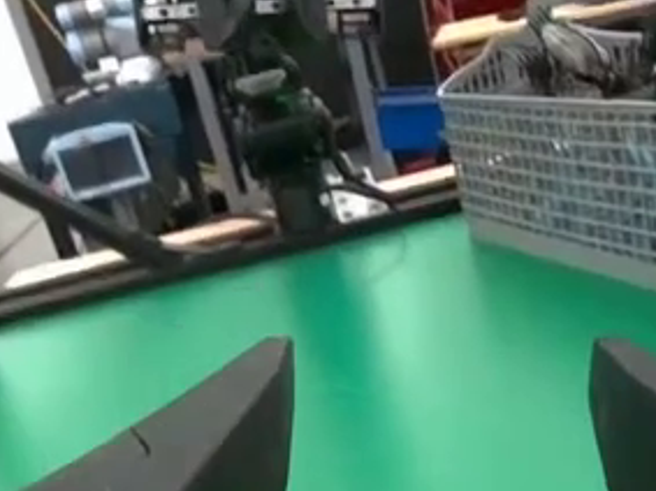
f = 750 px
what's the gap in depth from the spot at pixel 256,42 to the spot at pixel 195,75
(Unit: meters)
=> 2.2 meters.
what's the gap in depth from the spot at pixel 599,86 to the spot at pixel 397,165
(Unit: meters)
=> 2.8 meters.
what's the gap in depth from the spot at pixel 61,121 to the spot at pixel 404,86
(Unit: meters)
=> 1.0 meters.
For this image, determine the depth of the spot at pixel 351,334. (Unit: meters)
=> 0.5 meters.
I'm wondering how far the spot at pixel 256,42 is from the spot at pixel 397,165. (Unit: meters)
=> 2.8 meters.
